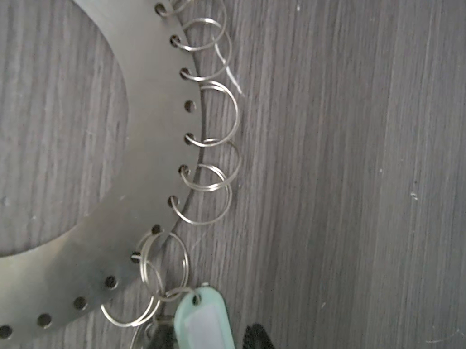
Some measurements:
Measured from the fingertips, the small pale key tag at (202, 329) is 28 mm away.
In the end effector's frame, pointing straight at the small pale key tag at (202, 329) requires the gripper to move down.
